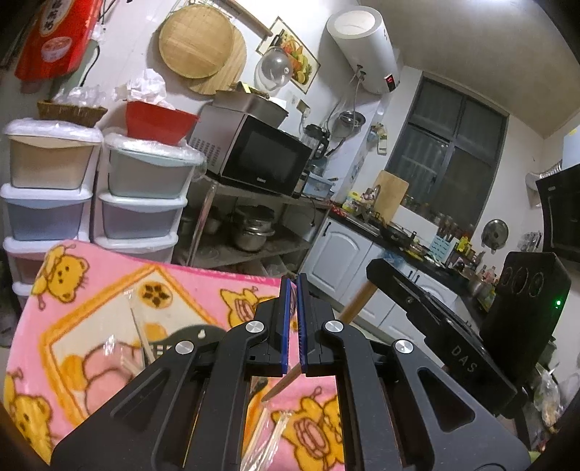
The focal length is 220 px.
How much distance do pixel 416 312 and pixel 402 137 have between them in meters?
2.488

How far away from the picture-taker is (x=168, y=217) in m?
0.736

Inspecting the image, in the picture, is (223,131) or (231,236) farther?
(231,236)

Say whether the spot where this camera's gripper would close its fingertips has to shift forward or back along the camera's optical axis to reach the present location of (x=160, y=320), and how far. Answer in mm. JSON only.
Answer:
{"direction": "forward", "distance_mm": 263}

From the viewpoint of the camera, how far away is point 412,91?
1.812m

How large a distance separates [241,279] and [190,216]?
1.793ft

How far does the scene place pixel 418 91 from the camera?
6.048 ft

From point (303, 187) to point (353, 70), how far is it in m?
1.214

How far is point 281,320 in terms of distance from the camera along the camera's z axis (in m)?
0.084

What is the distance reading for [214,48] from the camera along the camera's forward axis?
709mm

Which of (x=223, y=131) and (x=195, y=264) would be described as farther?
(x=195, y=264)

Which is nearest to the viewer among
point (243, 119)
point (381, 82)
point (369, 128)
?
point (243, 119)

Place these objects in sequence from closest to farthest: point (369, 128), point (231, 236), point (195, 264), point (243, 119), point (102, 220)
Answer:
point (102, 220) < point (243, 119) < point (195, 264) < point (231, 236) < point (369, 128)

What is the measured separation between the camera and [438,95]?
1.785 meters

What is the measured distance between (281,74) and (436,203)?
186.7cm

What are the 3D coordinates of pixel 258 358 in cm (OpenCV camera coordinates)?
(-1.1, 4.3, 6.6)

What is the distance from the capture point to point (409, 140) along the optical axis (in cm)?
205.0

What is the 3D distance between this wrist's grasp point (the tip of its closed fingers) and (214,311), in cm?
44.7

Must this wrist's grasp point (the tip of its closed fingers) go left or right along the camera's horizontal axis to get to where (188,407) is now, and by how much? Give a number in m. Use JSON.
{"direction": "left", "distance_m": 0.030}

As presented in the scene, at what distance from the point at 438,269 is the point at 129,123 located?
80.39 inches

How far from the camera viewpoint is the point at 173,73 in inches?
26.77

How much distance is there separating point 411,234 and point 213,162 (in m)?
1.864

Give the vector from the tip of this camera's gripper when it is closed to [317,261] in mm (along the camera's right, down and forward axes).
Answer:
(237, 220, 1723)

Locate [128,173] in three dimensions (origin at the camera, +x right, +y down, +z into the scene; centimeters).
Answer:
(-47.1, -16.9, 51.3)

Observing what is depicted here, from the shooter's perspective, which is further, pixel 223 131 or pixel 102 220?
pixel 223 131

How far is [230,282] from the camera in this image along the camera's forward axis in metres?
0.646

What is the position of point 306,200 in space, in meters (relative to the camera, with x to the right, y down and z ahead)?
(0.107, -0.195, 1.430)
